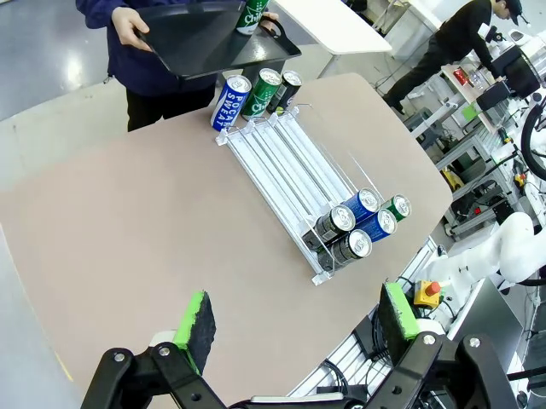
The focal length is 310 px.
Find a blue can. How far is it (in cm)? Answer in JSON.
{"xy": [237, 87], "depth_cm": 57.7}
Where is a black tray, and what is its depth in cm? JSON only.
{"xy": [194, 37], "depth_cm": 64.0}
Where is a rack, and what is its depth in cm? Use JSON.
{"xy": [296, 174], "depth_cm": 70.4}
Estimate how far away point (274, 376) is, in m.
0.498
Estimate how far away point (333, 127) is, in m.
0.848
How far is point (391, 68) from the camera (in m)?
3.299
